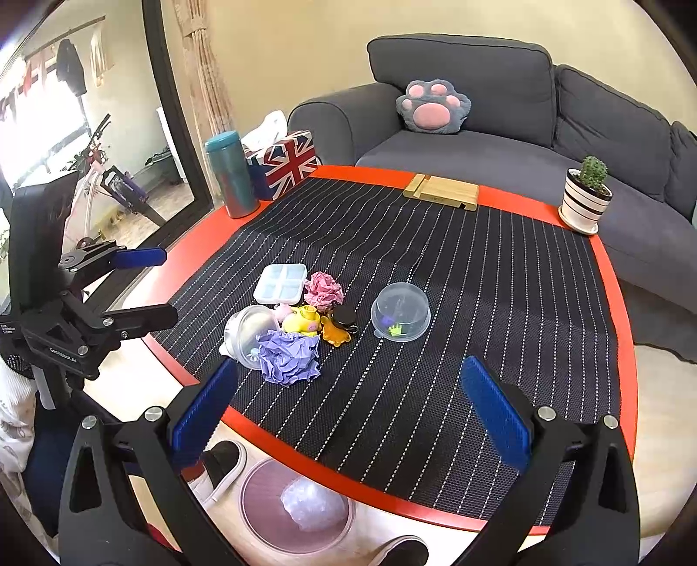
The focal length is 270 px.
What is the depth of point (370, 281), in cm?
30.7
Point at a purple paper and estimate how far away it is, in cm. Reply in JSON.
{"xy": [289, 356], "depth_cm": 21.7}
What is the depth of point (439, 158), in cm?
65.2
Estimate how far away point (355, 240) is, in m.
0.372
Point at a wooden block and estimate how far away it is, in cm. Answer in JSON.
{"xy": [424, 187], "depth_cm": 43.2}
